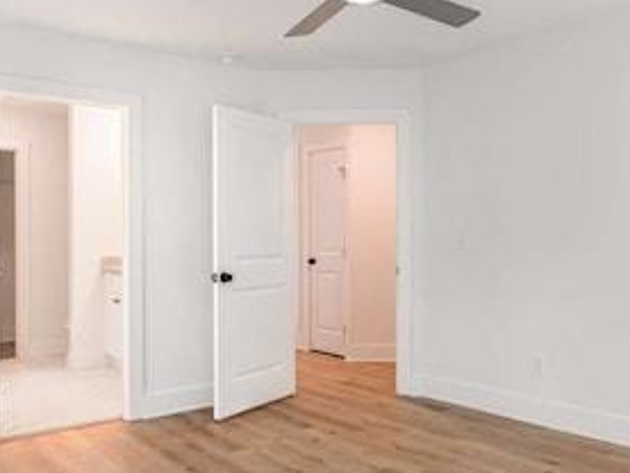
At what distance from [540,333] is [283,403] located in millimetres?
1893

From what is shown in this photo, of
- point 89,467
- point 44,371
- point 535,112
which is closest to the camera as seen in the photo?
point 89,467

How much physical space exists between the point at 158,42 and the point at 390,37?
1.48 meters

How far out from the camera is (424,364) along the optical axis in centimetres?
490

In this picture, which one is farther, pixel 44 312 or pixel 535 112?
pixel 44 312

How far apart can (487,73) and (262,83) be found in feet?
5.49

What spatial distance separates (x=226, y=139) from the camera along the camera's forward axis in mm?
4504

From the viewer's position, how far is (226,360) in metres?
4.45

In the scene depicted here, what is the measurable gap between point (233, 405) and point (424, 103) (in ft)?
8.46

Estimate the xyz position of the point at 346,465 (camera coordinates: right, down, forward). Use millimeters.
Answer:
(179, 1209, 3475)

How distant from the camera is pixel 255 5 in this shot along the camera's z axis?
3.57 metres

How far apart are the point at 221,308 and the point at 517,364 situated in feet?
6.55

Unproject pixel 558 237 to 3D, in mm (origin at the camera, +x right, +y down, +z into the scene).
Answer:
(1536, 8, 4051)

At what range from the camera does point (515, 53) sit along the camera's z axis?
14.1 feet

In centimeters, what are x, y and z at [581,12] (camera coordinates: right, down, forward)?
(154, -128, 372)

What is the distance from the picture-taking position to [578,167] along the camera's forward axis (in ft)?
12.9

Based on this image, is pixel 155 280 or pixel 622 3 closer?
pixel 622 3

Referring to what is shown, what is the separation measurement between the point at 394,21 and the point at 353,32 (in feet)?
1.04

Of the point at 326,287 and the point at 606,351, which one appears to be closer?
the point at 606,351

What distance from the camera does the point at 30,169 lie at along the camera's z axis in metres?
6.66

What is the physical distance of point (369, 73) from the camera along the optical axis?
497 cm

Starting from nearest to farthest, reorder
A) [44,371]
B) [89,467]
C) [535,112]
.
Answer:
1. [89,467]
2. [535,112]
3. [44,371]

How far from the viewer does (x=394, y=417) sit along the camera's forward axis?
437 cm
